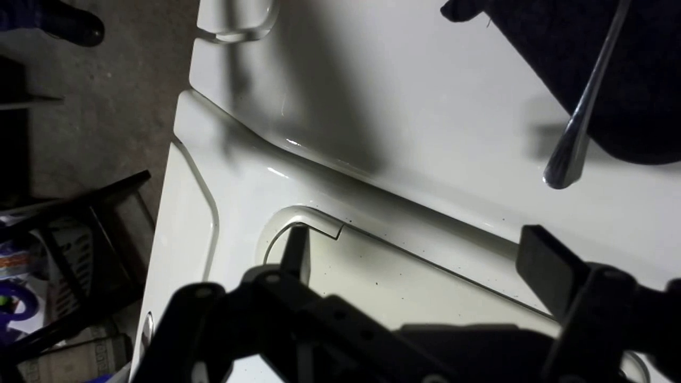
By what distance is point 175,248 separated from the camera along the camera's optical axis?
1.401 ft

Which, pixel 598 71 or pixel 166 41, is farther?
pixel 166 41

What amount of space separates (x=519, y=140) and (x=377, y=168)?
105 millimetres

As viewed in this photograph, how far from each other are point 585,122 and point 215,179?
30.2 cm

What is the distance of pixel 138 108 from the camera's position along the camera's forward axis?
1.52m

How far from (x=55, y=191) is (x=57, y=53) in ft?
2.12

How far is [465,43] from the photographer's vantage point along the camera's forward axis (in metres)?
0.27

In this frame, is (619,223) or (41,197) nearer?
(619,223)

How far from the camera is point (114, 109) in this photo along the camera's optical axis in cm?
156.7

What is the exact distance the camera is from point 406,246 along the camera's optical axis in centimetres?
31.9

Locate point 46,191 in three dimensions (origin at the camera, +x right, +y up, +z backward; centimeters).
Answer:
(-141.8, 1.3, -186.4)

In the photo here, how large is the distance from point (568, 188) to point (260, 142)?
245mm

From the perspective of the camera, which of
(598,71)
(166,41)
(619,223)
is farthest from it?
(166,41)

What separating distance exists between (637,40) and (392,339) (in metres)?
0.25

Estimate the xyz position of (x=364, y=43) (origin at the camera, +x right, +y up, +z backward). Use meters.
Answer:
(0.016, 0.112, -0.289)

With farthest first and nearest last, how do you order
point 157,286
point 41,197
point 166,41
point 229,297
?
point 41,197 → point 166,41 → point 157,286 → point 229,297

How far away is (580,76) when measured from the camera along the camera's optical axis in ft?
0.80

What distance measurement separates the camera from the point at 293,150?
1.095 ft

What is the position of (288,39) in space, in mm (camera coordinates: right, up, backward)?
(-44, 123, -309)

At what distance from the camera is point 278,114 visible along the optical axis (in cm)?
33.0

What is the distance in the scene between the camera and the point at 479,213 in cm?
29.9

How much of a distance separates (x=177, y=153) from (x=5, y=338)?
5.548 ft

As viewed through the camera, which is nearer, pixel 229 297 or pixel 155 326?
pixel 229 297
